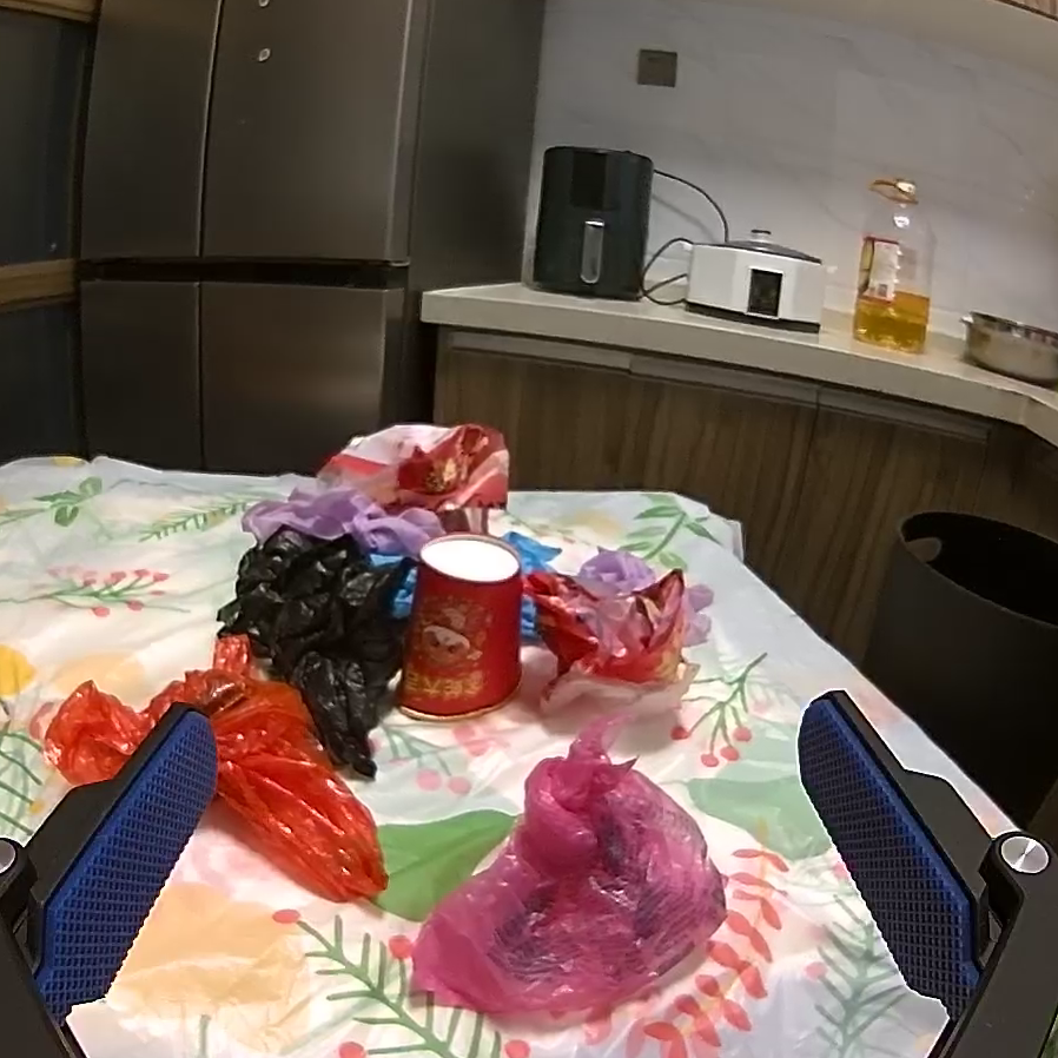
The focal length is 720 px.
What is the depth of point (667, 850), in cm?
24.1
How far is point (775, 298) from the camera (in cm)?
118.8
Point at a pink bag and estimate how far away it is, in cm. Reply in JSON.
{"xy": [606, 890], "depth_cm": 23.7}
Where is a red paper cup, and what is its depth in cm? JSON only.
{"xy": [468, 596], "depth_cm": 34.6}
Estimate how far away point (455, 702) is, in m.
0.368
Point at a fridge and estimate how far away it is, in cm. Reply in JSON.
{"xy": [311, 107], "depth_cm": 94.4}
